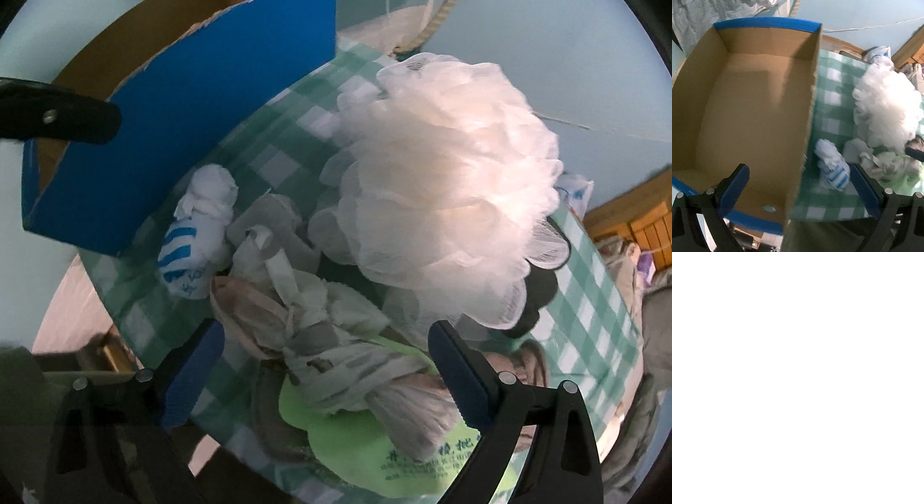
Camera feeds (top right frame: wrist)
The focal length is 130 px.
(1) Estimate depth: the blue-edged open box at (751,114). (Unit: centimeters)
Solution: It's roughly 22.9 cm from the lens.
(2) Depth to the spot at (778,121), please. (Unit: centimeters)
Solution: Looks like 22.8 cm.
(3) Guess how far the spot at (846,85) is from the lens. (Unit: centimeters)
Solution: Around 25.6 cm.
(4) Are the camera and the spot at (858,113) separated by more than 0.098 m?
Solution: Yes
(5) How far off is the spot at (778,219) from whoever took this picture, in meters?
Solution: Approximately 0.126 m.
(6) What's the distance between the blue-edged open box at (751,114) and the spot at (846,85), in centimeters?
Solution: About 21.2 cm, straight-line.
